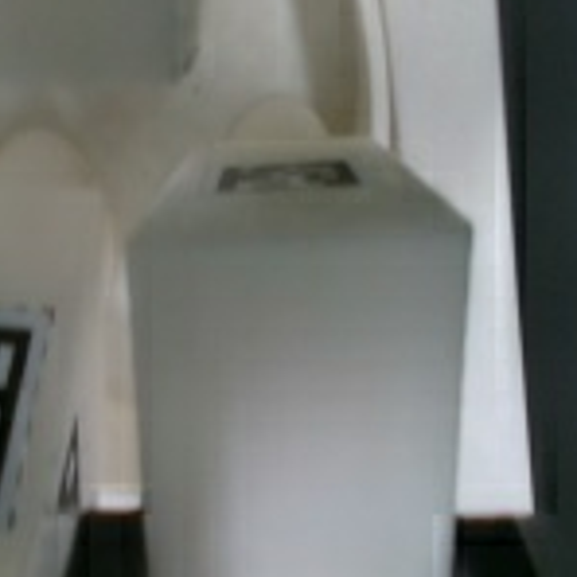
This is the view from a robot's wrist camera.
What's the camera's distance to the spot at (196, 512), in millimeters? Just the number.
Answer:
72
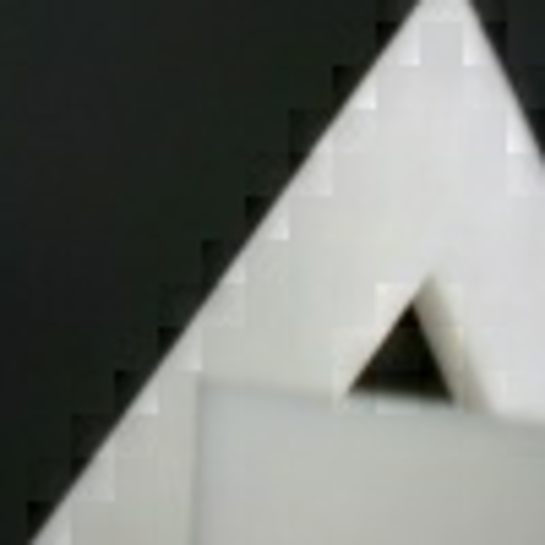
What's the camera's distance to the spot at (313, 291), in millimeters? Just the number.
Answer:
136
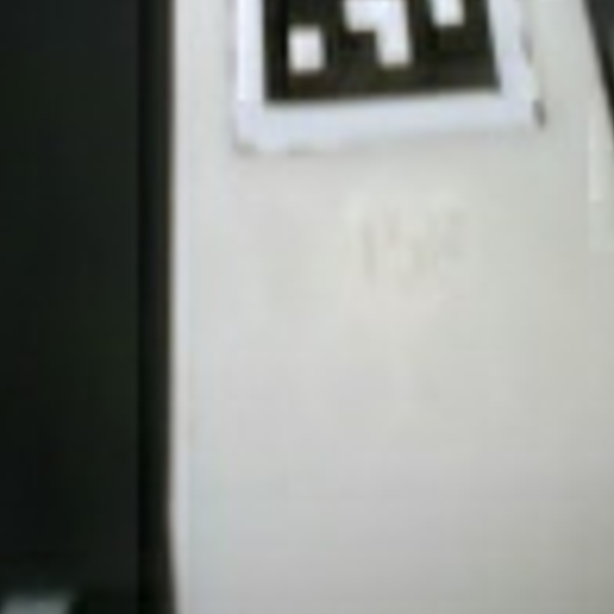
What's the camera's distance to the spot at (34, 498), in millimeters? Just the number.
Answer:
178
